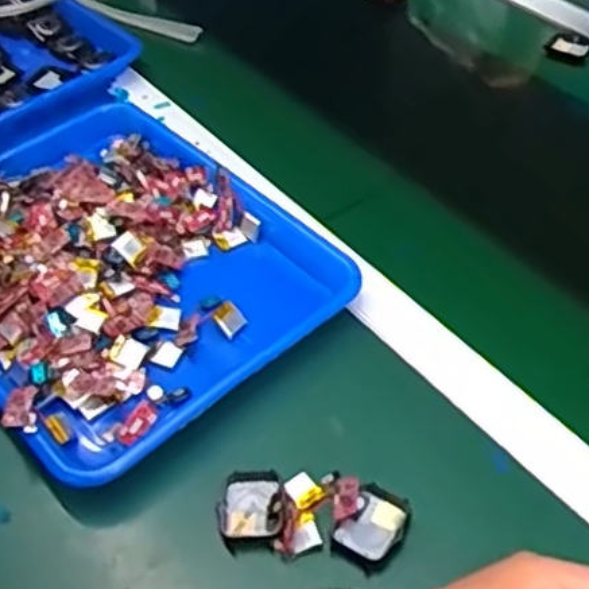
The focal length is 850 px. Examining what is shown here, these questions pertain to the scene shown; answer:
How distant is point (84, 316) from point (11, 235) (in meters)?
0.089

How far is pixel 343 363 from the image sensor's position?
0.575 m

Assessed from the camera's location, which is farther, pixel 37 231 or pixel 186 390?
pixel 37 231

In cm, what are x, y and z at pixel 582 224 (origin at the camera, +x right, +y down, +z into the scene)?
(46.9, -11.4, 137.5)

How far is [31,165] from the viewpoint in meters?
0.732

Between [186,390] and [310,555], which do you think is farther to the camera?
[186,390]

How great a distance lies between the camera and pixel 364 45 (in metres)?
1.858

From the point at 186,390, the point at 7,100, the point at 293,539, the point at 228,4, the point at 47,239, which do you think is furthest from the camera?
the point at 228,4

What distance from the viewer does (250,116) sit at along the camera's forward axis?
3.036 feet

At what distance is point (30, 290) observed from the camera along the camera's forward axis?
600 millimetres

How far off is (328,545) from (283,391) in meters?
0.108

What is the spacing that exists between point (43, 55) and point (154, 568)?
581mm

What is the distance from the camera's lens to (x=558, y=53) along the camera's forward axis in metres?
0.836

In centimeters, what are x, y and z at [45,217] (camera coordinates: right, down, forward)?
(-18.5, -5.8, 63.7)

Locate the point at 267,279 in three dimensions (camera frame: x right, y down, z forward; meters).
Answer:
(-0.020, -0.012, 0.646)

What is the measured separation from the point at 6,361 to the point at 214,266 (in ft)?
0.535

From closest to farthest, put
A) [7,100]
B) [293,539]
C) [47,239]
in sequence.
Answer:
[293,539], [47,239], [7,100]

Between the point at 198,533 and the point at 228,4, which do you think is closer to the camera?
the point at 198,533

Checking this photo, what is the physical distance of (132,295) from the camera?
2.029ft

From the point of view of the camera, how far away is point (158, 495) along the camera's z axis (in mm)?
541

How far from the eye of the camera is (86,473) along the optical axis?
510 mm

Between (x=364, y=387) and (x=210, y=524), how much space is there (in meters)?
0.130

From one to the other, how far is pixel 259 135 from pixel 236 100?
0.151 ft
